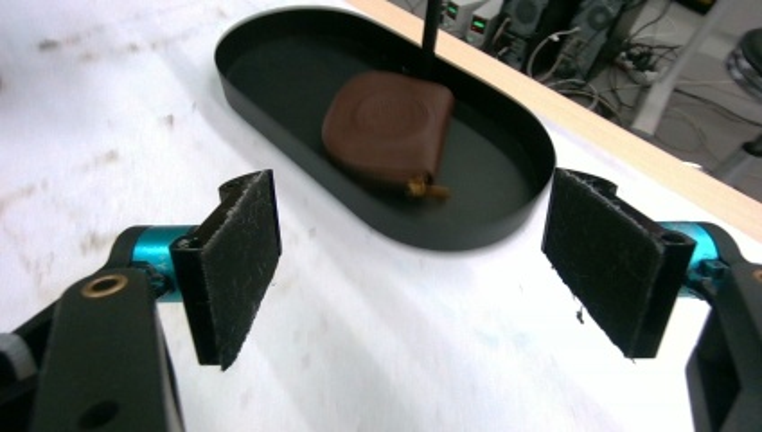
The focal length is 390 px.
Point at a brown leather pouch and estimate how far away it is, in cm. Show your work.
Pixel: (387, 116)
Opposite edges: (324, 127), (444, 137)
Size in pixels = sqrt((444 - 324)**2 + (137 - 127)**2) = 120 px
Physical size ~ 8.2 cm
Distance from the camera = focal length * physical size / size in pixels = 390 * 8.2 / 120 = 26.6 cm
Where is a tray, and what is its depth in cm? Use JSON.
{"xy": [292, 53], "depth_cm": 37.1}
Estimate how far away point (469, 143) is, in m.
0.309
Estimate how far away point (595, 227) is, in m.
0.090
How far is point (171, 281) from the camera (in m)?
0.080
